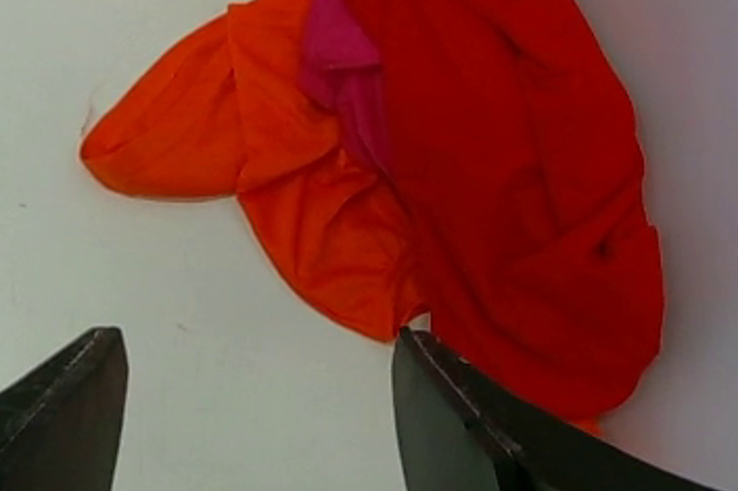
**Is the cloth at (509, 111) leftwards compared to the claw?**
No.

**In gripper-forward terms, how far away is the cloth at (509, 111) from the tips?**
That'd be 10 inches.

